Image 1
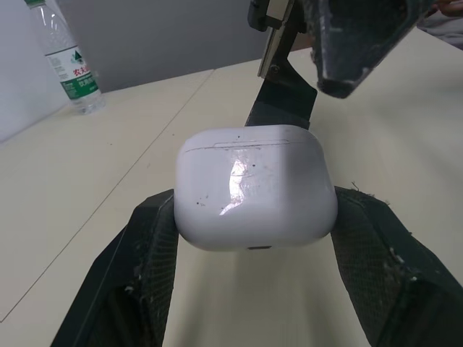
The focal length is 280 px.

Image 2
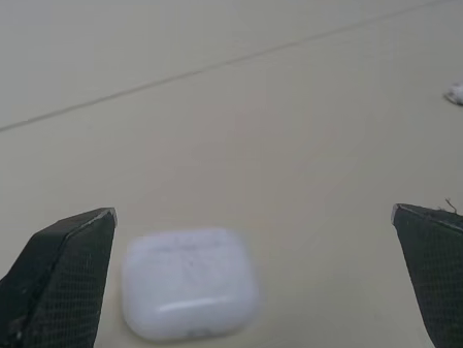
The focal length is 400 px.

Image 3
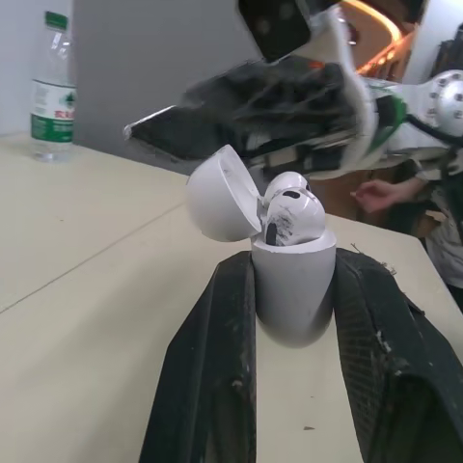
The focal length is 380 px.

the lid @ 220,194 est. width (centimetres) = 1.8
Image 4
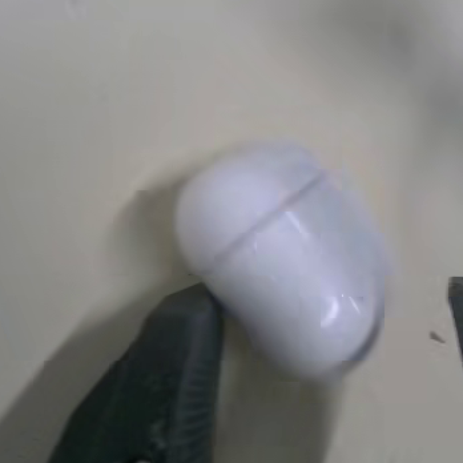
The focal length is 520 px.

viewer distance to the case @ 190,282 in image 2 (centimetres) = 16.0
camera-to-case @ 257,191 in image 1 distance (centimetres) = 8.1
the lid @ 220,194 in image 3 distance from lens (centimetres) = 8.5
